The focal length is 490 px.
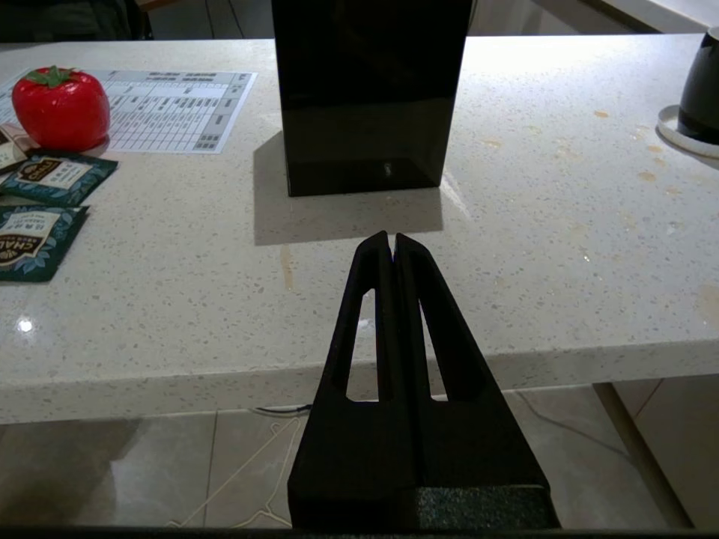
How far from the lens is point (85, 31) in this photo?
0.779 m

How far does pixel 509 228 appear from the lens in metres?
0.390

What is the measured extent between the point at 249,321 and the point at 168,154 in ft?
0.790

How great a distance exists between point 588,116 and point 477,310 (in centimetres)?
35.1

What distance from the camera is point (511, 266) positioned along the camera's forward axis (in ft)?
1.166

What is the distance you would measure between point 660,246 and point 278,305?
0.293 m

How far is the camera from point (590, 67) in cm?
66.9

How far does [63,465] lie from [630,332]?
1.241 metres

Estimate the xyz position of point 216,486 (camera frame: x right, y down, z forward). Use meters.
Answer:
(-0.322, 0.489, 1.078)

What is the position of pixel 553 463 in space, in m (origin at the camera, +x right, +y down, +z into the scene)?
(0.442, 0.445, 1.112)

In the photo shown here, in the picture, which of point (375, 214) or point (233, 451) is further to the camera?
point (233, 451)

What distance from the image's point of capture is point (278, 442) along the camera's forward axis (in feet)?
3.804

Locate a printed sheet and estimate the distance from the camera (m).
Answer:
(169, 112), 0.534 m

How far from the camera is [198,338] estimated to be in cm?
29.6

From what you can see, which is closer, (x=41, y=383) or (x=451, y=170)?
(x=41, y=383)

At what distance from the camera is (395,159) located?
0.403 m

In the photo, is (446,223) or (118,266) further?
(446,223)

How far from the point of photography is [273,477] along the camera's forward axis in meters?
1.095
